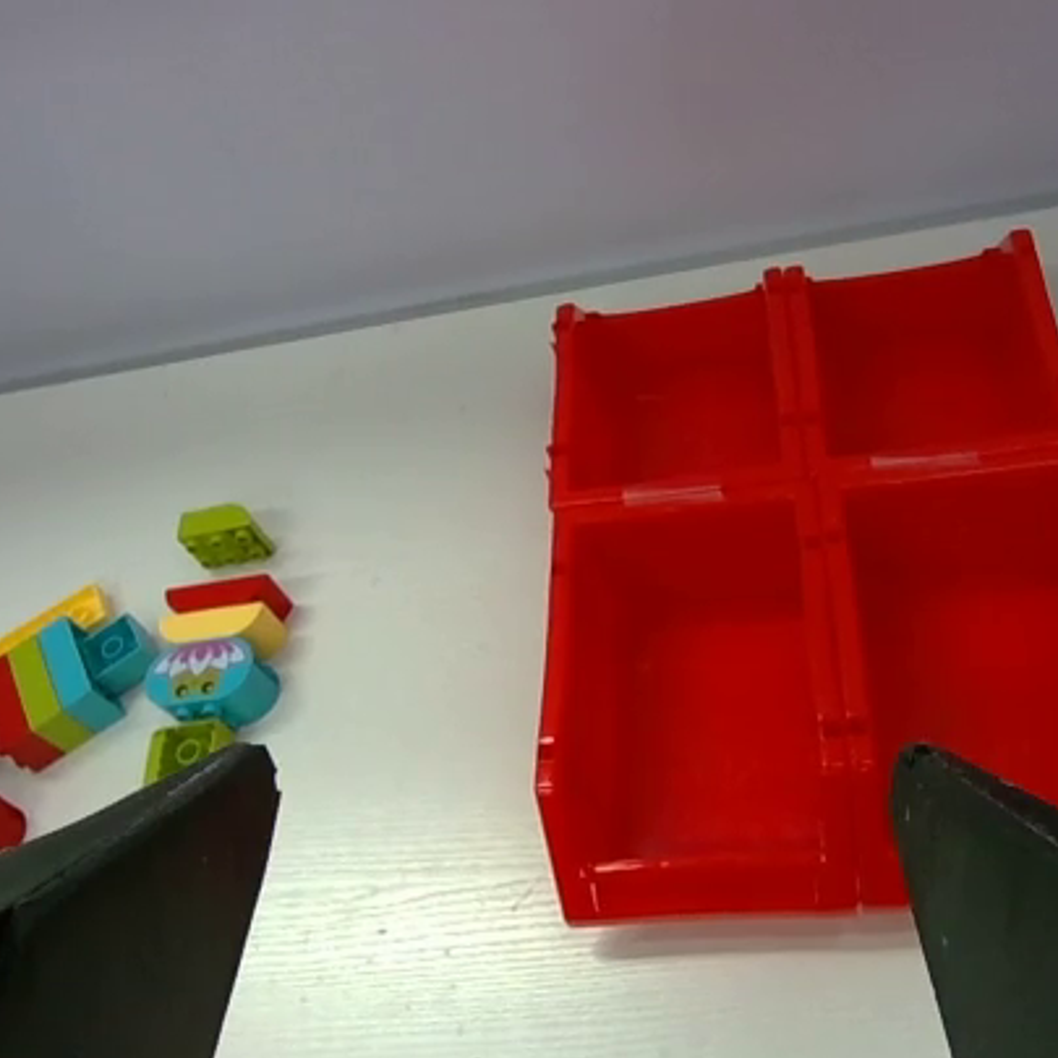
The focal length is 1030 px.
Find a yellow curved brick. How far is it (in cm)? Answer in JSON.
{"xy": [252, 620], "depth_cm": 54.9}
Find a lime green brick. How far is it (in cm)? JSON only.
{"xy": [53, 724], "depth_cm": 55.1}
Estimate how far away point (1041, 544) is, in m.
0.46
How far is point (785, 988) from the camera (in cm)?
41.8
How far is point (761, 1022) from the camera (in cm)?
41.4
